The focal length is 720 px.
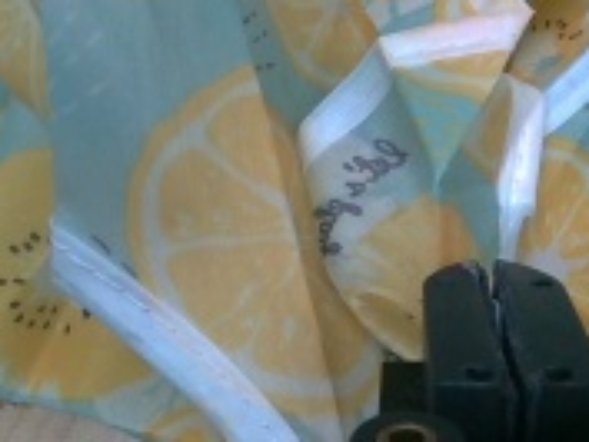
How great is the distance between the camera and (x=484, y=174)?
13.0 centimetres

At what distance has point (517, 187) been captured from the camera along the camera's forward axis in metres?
0.128

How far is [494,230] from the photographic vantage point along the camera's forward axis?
12.8 cm

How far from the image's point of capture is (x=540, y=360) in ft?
0.261

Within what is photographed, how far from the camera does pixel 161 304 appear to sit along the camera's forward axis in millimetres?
112

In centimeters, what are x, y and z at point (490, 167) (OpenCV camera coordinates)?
(3.6, -1.0, 13.0)

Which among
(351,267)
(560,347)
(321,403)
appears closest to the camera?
(560,347)

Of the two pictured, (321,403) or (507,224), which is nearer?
(321,403)

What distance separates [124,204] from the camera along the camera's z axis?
0.113m

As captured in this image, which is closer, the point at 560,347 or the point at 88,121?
the point at 560,347

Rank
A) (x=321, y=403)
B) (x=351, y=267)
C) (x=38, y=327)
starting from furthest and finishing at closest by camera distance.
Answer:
(x=38, y=327) > (x=351, y=267) > (x=321, y=403)

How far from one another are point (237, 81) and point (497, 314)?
52mm

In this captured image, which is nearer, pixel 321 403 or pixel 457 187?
pixel 321 403

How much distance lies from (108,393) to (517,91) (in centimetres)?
9.7

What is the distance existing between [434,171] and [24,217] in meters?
0.089

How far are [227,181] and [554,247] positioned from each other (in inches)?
2.57

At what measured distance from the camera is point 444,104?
12.9 cm

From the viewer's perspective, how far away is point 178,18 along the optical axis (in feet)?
0.375

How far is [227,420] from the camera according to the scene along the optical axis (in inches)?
4.32

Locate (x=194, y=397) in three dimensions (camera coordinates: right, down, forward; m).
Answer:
(-0.015, 0.027, 0.111)

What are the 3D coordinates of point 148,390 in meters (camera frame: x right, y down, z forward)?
(-0.027, 0.032, 0.140)

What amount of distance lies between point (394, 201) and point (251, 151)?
0.103 ft
